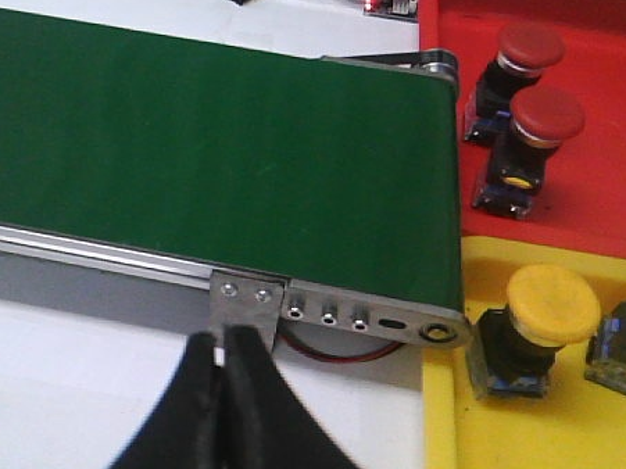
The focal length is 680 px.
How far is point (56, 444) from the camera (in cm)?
31.9
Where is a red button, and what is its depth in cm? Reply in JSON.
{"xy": [533, 46], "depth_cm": 39.5}
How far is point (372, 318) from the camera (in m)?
0.30
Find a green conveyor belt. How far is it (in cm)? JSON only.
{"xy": [301, 168], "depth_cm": 34.1}
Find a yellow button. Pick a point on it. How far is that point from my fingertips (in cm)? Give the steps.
Where the fingertips would meet: pixel (229, 383), depth ≈ 11.7 cm
Yellow button: pixel (555, 307), depth ≈ 28.6 cm
Ahead = object depth − fingertip depth = 28.6 − 11.7 = 16.9 cm
Right of the fingertips ≈ 13.7 cm
Down from the fingertips ≈ 1.3 cm
Total distance = √(ahead² + right² + down²) = √(16.9² + 13.7² + 1.3²) = 21.8 cm
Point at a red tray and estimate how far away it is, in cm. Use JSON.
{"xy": [601, 200], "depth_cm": 42.4}
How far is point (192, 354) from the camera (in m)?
0.10
